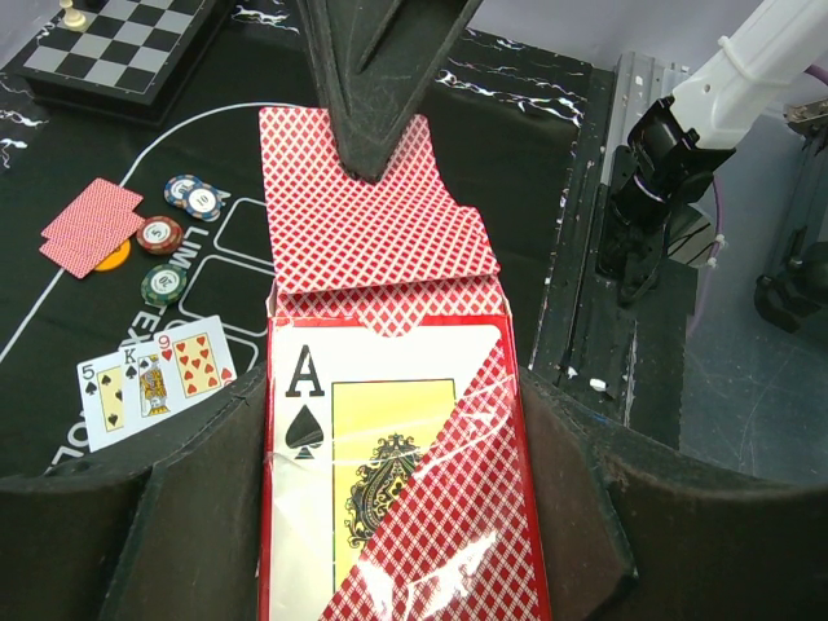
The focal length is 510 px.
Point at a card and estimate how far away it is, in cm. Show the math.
Pixel: (197, 368)
Edges: (163, 373), (229, 353)
Size in the image = sqrt((229 - 163)^2 + (373 - 353)^2) = 69 px
True size: about 6.1 cm
Depth = focal length * true size / size in the image = 510 * 6.1 / 69 = 45.1 cm
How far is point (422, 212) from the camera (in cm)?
15.7
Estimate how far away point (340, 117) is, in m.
0.17
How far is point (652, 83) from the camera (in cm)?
71.5
